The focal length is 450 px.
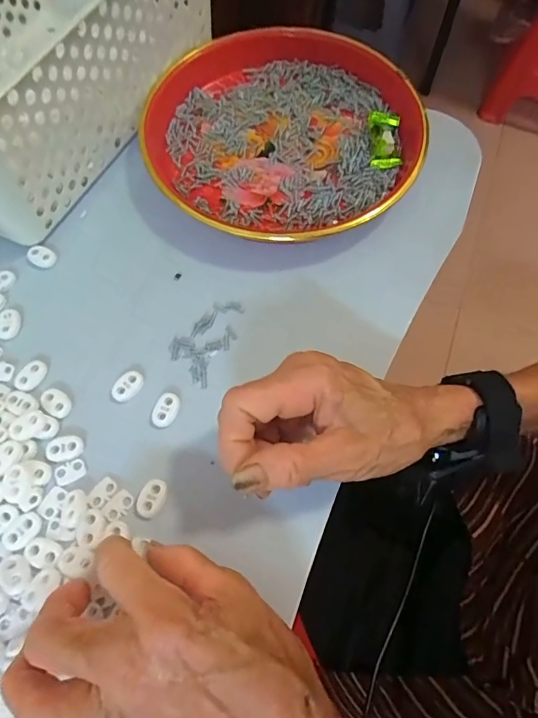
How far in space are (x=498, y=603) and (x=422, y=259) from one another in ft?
1.264

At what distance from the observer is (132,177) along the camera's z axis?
0.372m

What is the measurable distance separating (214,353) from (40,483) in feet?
0.430

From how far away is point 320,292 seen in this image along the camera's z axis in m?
0.321

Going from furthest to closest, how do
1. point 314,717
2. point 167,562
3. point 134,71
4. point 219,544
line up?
point 134,71
point 219,544
point 167,562
point 314,717

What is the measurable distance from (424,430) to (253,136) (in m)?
0.280

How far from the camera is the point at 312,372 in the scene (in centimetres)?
22.4

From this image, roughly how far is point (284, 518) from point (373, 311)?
0.427m

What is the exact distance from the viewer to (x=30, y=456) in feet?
0.904

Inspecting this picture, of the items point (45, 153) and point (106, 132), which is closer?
point (45, 153)

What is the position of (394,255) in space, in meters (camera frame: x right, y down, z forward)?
(0.157, -0.130, 0.570)

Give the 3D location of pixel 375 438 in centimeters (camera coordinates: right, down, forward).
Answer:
(5.3, 3.9, 22.3)

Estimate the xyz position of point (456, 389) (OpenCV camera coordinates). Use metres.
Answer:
(0.107, 0.017, 0.258)

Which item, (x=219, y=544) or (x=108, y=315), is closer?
(x=219, y=544)

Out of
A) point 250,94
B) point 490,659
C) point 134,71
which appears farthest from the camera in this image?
point 250,94

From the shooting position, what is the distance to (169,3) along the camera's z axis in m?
0.346

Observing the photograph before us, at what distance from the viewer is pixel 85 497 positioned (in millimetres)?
266

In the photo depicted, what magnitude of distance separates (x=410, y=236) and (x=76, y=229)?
373 mm

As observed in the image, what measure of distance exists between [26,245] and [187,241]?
11.9 cm

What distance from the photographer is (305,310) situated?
1.043 feet

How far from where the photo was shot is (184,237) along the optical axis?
1.138 feet

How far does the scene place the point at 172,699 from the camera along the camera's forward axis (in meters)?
0.182

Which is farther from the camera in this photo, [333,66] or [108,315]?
[333,66]
